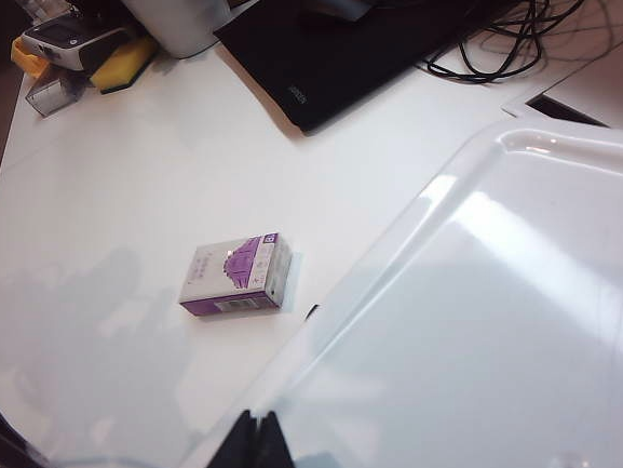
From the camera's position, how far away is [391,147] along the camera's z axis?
1.388 feet

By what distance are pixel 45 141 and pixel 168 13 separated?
28.3 centimetres

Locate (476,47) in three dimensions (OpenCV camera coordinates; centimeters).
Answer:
(15.5, -17.6, 46.8)

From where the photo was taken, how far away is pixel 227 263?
1.196 feet

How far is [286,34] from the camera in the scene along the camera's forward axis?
0.606 meters

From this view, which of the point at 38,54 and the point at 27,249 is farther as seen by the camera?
the point at 38,54

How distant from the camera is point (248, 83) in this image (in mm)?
617

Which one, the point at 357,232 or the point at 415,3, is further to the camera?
the point at 415,3

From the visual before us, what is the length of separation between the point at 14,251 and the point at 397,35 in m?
0.496

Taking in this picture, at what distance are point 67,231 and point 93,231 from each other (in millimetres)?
47

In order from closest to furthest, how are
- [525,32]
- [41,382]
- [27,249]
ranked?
[41,382]
[525,32]
[27,249]

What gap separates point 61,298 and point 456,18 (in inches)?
18.40

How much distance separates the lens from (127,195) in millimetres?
558

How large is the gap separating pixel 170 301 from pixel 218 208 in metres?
0.105

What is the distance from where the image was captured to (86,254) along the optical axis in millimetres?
508

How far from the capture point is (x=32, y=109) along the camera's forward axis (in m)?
0.917

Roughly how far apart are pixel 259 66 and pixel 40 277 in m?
0.335

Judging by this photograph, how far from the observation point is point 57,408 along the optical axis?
0.378m

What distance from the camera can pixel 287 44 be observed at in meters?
0.583

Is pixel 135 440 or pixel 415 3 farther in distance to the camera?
pixel 415 3

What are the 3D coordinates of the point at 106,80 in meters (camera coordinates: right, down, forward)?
(-0.329, -0.246, 0.791)

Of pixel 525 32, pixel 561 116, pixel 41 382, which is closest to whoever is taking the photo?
pixel 561 116

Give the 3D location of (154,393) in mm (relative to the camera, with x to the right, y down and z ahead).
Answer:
(-111, 114, 348)
